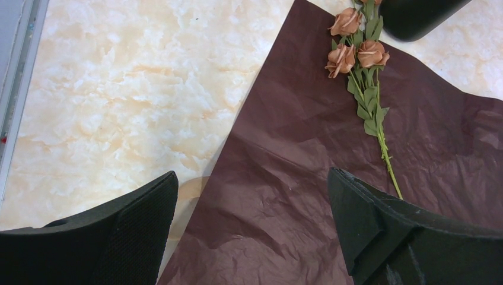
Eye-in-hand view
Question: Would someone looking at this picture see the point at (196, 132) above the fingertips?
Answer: yes

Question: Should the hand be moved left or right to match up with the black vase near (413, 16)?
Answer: right

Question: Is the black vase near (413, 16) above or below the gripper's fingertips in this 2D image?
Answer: above

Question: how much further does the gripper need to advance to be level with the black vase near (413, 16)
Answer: 0.329 m

